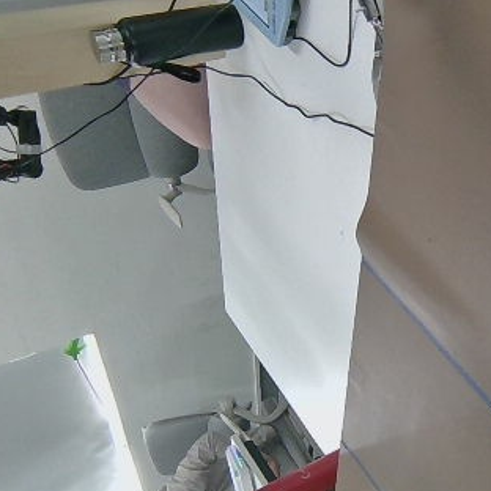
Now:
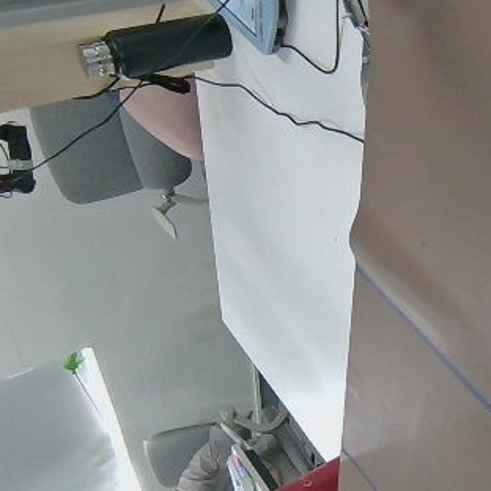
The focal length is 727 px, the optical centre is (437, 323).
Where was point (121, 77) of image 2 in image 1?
[133, 65]
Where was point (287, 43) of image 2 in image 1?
[299, 35]
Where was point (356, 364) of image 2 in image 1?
[358, 357]
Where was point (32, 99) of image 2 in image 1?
[43, 85]
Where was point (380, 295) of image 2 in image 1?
[384, 289]
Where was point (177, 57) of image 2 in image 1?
[188, 46]
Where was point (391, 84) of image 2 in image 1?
[402, 78]
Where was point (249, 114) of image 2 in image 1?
[259, 105]
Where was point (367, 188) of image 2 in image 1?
[375, 181]
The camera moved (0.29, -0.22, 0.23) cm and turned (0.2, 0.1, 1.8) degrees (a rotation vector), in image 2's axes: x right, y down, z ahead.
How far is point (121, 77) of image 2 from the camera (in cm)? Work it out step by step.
Match in image 1: (133, 65)
Lens distortion: small
Without the rotation = (133, 65) rotated by (-0.2, -0.1, -1.8) degrees = (124, 77)
Disparity in x = 124 - 121 = 3 px, too small to triangulate
Depth by eye ≈ 118.1 cm
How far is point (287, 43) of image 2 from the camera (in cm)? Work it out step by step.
Match in image 1: (299, 35)
Lens distortion: small
Without the rotation = (299, 35) rotated by (-0.2, -0.1, -1.8) degrees = (289, 42)
Disparity in x = 289 - 287 = 2 px, too small to triangulate
Depth by eye ≈ 104.2 cm
